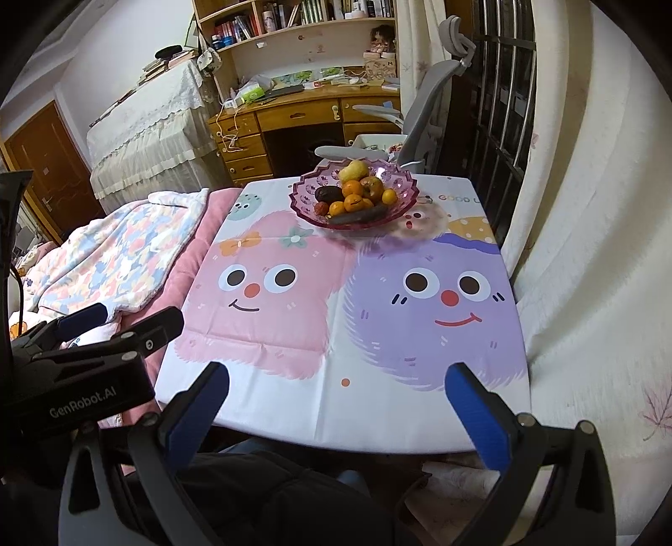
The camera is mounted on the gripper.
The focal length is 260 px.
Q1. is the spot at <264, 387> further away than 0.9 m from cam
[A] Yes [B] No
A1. [B]

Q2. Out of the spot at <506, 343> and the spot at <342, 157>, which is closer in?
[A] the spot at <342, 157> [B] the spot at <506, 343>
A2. [B]

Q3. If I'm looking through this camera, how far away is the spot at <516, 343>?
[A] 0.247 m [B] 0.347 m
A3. [B]

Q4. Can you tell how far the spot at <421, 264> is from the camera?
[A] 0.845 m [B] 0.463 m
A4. [B]

